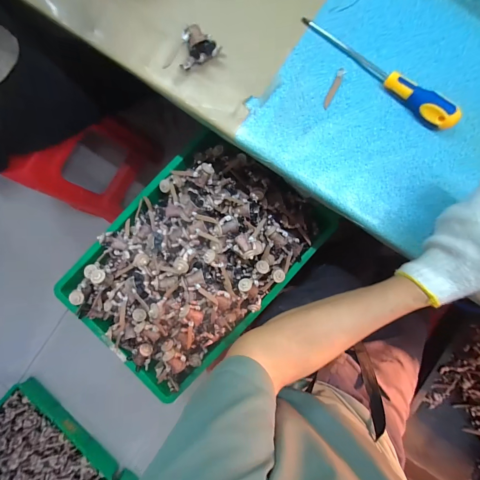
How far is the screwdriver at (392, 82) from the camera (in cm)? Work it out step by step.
Opposite edges: (301, 19), (461, 117)
True size parallel to the image plane ≈ 25.9 cm
Apparent size = √((461 - 301)² + (117 - 19)²) = 188 px
Focal length ≈ 260 px
Distance = focal length × true size / apparent size = 260 × 25.9 / 188 = 35.8 cm
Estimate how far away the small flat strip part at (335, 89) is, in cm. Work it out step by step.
Opposite edges: (343, 69), (324, 108)
True size parallel to the image plane ≈ 6.3 cm
Apparent size = √((343 - 324)² + (108 - 69)²) = 43 px
Distance = focal length × true size / apparent size = 260 × 6.3 / 43 = 38.1 cm
